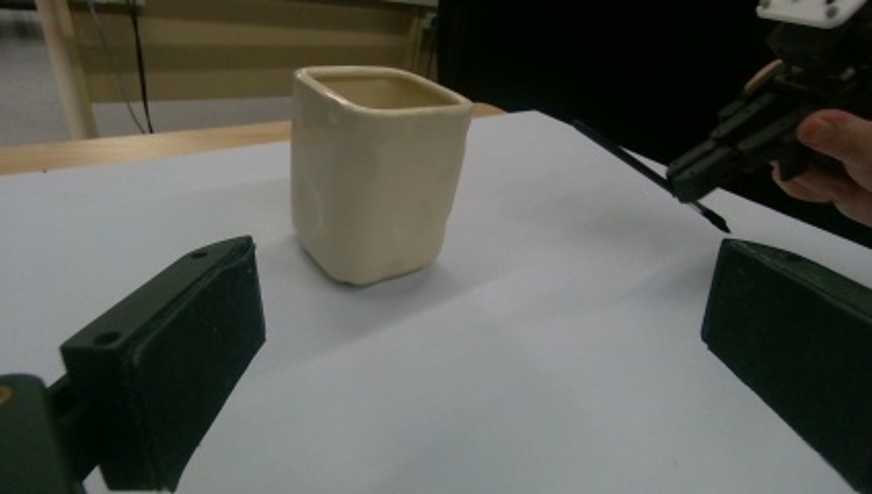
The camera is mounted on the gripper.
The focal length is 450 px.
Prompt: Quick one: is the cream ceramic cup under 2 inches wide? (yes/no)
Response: No

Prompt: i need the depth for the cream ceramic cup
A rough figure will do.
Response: 9 inches

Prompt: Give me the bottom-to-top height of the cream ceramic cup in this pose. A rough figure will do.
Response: 4 inches

